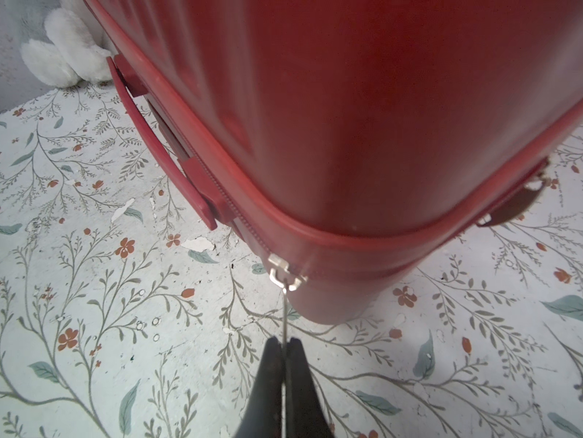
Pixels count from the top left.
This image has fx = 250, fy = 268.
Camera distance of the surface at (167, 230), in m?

About 0.242 m.

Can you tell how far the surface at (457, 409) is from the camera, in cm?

About 16.5 cm.

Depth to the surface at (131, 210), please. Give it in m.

About 0.257 m.

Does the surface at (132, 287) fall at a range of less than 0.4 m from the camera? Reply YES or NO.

YES.

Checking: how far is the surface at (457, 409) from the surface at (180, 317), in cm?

About 20.6 cm.

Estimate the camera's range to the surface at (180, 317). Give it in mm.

About 199 mm.

